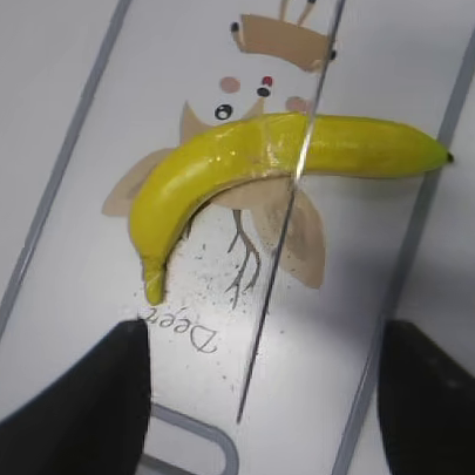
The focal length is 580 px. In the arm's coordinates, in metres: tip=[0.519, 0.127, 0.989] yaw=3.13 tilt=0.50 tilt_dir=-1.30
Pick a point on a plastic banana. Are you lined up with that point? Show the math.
Plastic banana: pixel (235, 153)
Going straight down, the gripper lands at: (310, 316)
Offset right in the image ≈ -0.038 m
Offset up in the image ≈ 0.086 m
Image right, in the arm's axes = (cos(yaw), sin(yaw)) = (cos(3.13), sin(3.13)) = (-1.000, 0.012)
Image up, in the arm's axes = (-sin(yaw), cos(yaw)) = (-0.012, -1.000)
Move = offset right × image right + offset up × image up = -0.038 × (-1.000, 0.012) + 0.086 × (-0.012, -1.000) = (0.037, -0.086) m
Target = tip + move = (0.519, 0.127) + (0.037, -0.086) = (0.556, 0.041) m
Distance to move = √(0.037² + (-0.086)²) = 0.094 m
Lined up (within 0.02 m)? 0.094 ≥ 0.02, so no
